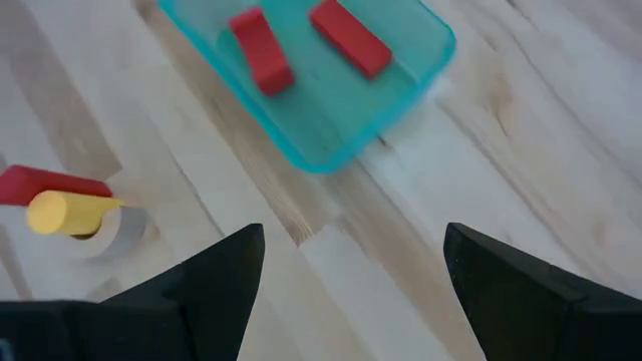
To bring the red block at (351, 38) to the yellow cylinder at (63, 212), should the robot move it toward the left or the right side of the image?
Left.

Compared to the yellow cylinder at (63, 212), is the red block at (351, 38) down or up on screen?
Up.

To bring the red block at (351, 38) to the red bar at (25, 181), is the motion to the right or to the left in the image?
Left.

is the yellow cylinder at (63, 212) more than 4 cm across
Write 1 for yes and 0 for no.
0

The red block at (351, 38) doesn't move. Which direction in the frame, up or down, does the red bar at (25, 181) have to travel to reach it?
Up.

